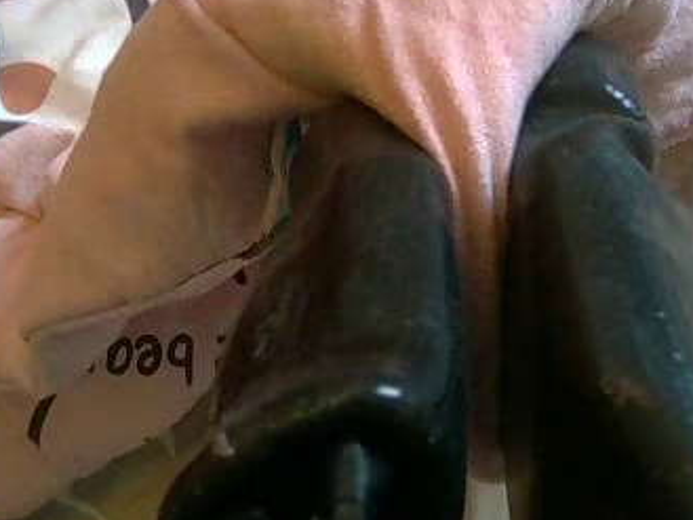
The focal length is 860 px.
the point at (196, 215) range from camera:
121 mm
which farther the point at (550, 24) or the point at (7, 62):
The point at (7, 62)
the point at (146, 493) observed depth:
345 mm
